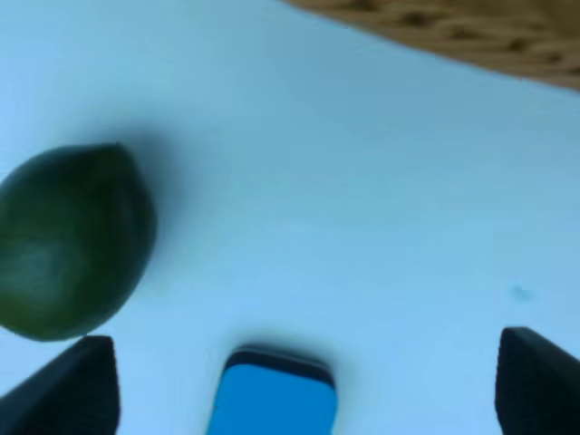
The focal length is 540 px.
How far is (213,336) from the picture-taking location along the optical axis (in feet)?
0.798

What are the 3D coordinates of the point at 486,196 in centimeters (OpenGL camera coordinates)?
(8.4, 1.1, -23.5)

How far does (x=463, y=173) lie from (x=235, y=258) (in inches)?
4.09

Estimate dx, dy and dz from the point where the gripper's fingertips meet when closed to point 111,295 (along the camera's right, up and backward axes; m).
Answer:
(-0.065, 0.005, -0.067)

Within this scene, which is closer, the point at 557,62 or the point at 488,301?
the point at 557,62

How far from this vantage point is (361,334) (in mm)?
246

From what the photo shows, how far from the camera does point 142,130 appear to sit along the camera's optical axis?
0.223 metres

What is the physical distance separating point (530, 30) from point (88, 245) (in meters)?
0.148

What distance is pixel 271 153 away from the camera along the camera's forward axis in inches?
8.97

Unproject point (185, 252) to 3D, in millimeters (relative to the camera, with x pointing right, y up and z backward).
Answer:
(-45, -13, -235)

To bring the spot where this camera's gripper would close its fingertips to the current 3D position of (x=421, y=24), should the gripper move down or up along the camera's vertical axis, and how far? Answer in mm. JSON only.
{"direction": "up", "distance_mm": 85}

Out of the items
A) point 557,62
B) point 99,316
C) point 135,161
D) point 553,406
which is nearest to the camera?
point 553,406

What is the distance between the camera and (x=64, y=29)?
215mm

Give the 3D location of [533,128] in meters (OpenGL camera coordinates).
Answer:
(0.102, 0.039, -0.230)

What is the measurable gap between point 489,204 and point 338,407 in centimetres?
11.4

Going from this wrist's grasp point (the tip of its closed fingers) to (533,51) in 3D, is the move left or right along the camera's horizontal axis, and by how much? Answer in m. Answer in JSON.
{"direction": "right", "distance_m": 0.064}

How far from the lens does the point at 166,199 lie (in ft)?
0.753

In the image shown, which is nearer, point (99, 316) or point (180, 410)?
point (99, 316)

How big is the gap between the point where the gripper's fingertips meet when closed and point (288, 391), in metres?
0.120

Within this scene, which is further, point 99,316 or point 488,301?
point 488,301

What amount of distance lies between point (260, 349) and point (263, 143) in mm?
92

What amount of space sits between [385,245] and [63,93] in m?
0.146

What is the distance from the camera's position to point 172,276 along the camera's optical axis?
0.237 metres

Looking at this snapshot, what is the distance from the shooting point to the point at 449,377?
253 mm

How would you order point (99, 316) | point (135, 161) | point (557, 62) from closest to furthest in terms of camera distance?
point (557, 62), point (99, 316), point (135, 161)

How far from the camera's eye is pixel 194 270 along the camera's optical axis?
237 mm
